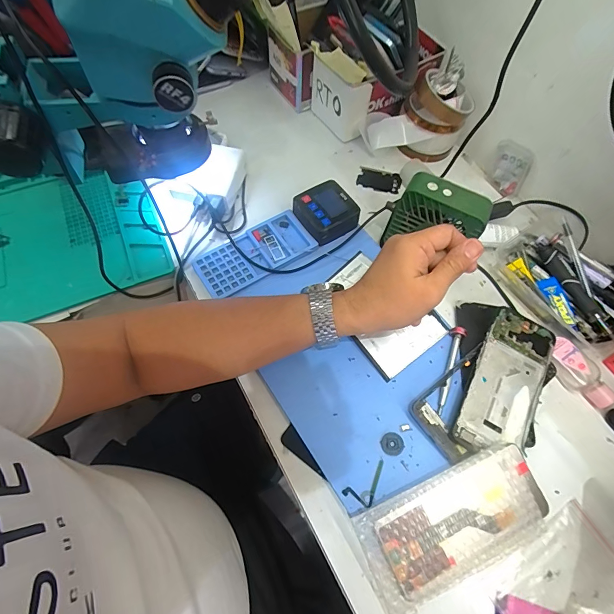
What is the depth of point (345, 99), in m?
0.534
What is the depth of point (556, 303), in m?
0.438
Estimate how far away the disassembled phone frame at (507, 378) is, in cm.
39.0
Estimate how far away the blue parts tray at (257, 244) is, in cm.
46.2
